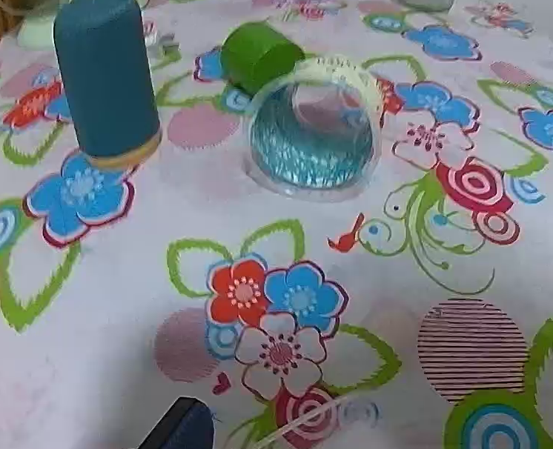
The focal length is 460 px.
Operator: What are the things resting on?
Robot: A white floral-print cloth
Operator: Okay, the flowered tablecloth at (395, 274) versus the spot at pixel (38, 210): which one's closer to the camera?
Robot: flowered tablecloth at (395, 274)
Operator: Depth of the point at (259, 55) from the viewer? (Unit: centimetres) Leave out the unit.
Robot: 30.7
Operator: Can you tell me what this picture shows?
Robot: A few colourful objects, including a teal one, a green one and a clear and shiny blue ring-like one, sit on a white cloth printed with bright flowers.
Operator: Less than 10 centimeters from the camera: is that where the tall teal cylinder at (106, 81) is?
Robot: nope
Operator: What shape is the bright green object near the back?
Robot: It is a short cylinder.
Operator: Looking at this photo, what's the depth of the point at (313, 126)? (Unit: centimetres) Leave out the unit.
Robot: 30.7
